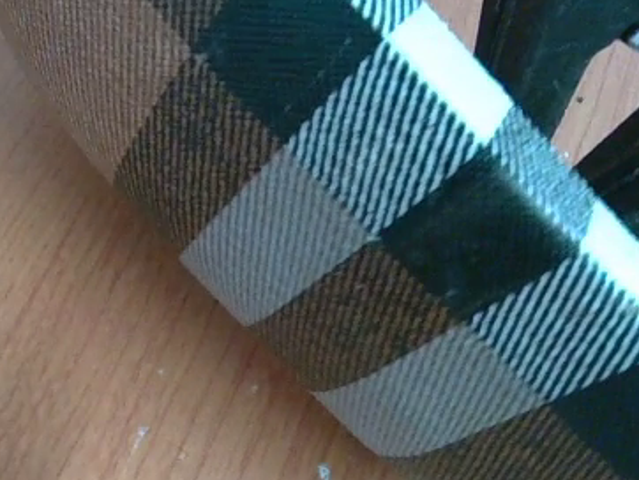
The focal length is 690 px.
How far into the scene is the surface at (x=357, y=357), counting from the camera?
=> 10.3 centimeters
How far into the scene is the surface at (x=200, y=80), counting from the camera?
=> 8.7 centimeters
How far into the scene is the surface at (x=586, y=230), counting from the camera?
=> 8.7 centimeters
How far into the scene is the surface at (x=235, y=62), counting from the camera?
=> 8.4 centimeters
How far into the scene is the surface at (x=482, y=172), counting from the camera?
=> 8.4 centimeters
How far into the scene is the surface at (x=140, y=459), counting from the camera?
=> 12.8 centimeters
